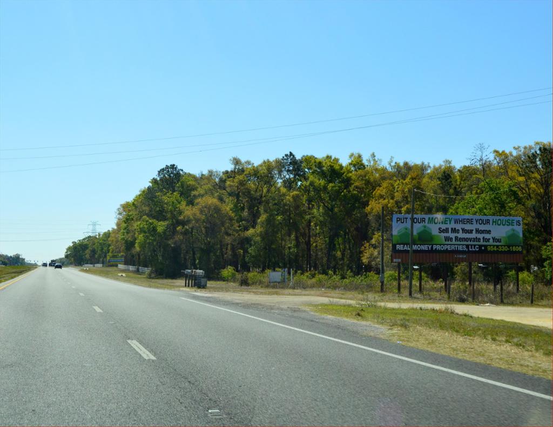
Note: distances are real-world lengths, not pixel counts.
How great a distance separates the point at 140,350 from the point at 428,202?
6183 cm

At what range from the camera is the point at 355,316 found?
64.6 ft

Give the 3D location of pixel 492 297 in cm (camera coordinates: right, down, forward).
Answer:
(1398, 544, 3544)

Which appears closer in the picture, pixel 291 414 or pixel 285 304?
pixel 291 414

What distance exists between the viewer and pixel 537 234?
56.8 m

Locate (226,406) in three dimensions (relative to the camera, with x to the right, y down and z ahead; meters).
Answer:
(-0.59, 2.28, 6.48)

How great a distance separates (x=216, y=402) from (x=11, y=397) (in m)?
2.63

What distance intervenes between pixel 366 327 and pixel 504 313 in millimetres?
13102

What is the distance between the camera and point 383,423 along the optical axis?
5.85 m

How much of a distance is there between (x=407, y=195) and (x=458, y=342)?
54.9 m

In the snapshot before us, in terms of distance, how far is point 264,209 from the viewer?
77.8 m

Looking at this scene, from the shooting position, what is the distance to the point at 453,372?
880 cm

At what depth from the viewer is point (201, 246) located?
77.1 meters

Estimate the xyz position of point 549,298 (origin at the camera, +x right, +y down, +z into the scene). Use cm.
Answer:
(1853, 579, 3722)

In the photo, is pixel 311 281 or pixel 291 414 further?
pixel 311 281

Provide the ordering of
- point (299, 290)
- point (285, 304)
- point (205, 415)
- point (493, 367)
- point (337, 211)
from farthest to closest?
1. point (337, 211)
2. point (299, 290)
3. point (285, 304)
4. point (493, 367)
5. point (205, 415)

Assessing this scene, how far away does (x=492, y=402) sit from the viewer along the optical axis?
22.4 feet

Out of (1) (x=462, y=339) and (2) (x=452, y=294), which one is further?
(2) (x=452, y=294)

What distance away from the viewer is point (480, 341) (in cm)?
1330

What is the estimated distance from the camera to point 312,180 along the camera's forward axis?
7500 centimetres

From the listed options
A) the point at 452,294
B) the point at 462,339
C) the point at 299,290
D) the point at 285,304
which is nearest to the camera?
the point at 462,339

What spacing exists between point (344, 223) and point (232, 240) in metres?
15.9

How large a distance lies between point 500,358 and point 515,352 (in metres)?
1.21
